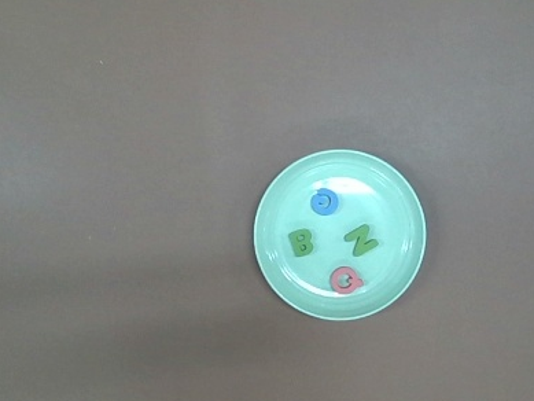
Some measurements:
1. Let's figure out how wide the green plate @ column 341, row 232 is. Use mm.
196 millimetres
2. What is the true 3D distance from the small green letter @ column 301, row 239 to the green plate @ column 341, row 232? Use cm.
4.8 centimetres
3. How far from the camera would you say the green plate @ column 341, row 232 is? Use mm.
633 millimetres
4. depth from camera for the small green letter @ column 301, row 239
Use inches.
24.9 inches
